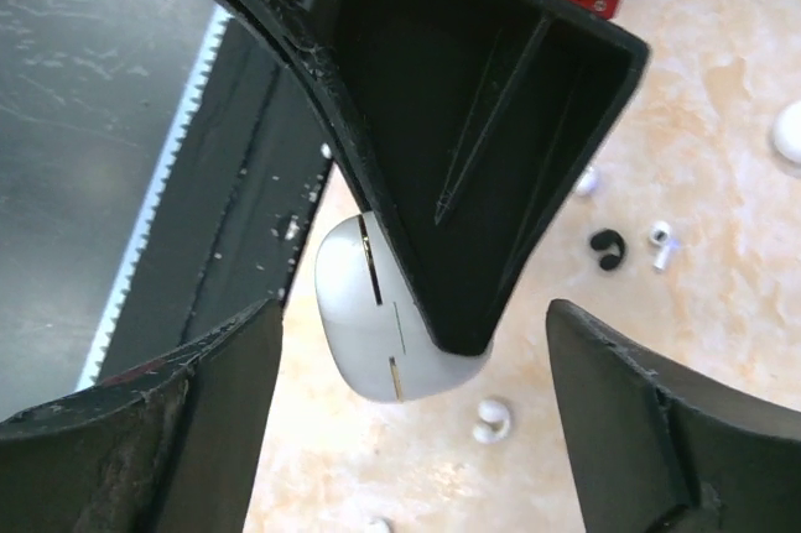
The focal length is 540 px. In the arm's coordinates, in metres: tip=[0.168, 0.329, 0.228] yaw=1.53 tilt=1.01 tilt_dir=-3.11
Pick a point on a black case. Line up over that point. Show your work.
Black case: at (466, 76)
Where the gripper would land: (414, 313)
Gap right in the image: about 0.016 m
Gap up in the image: about 0.048 m
Image right, in the arm's axes = (cos(yaw), sin(yaw)) = (cos(1.53), sin(1.53)) = (0.041, 0.999)
Image up, in the arm's axes = (-sin(yaw), cos(yaw)) = (-0.999, 0.041)
Move = gap right * image right + gap up * image up = 0.016 * (0.041, 0.999) + 0.048 * (-0.999, 0.041) = (-0.047, 0.018) m
Target = tip + move = (0.168, 0.329) + (-0.047, 0.018) = (0.121, 0.347) m
Distance to move = sqrt((-0.047)^2 + 0.018^2) = 0.050 m
Lined up already (within 0.02 m)? 0.050 >= 0.02, so no
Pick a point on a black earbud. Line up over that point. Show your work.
Black earbud: at (608, 243)
Where the gripper would land: (414, 313)
Gap right in the image: about 0.100 m
Gap up in the image: about 0.047 m
Image right, in the arm's axes = (cos(yaw), sin(yaw)) = (cos(1.53), sin(1.53)) = (0.041, 0.999)
Image up, in the arm's axes = (-sin(yaw), cos(yaw)) = (-0.999, 0.041)
Move = gap right * image right + gap up * image up = 0.100 * (0.041, 0.999) + 0.047 * (-0.999, 0.041) = (-0.043, 0.102) m
Target = tip + move = (0.168, 0.329) + (-0.043, 0.102) = (0.125, 0.431) m
Distance to move = sqrt((-0.043)^2 + 0.102^2) = 0.111 m
Lined up already (within 0.02 m)? 0.111 >= 0.02, so no
